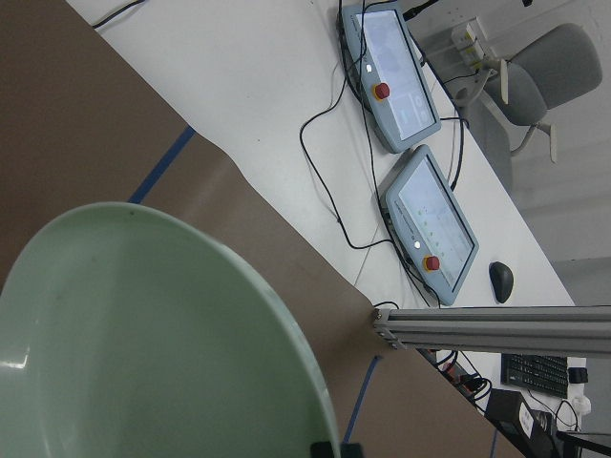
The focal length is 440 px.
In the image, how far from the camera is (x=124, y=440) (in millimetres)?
216

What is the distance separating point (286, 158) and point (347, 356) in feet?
1.043

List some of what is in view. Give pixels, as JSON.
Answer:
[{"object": "plate", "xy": [143, 353]}]

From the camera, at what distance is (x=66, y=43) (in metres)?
0.402

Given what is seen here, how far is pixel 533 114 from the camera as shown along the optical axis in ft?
6.446

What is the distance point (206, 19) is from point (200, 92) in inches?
4.51

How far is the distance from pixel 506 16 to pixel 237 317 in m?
2.294

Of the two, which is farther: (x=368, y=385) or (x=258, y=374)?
(x=368, y=385)

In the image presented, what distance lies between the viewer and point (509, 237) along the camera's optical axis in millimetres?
1245

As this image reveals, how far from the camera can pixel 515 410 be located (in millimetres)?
1009

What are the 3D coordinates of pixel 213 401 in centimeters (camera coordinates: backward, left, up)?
(-20.9, 4.3, -8.0)

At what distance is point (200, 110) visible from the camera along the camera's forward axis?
24.15 inches

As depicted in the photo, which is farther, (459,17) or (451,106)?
(459,17)

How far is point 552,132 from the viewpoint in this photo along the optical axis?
6.605 ft

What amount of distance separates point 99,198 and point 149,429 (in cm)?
25.5

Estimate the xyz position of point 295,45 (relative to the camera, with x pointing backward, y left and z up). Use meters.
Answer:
(-0.759, 0.018, 0.319)

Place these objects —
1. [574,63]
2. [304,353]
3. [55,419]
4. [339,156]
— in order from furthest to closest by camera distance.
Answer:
[574,63] → [339,156] → [55,419] → [304,353]

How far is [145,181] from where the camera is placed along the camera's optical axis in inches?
17.15
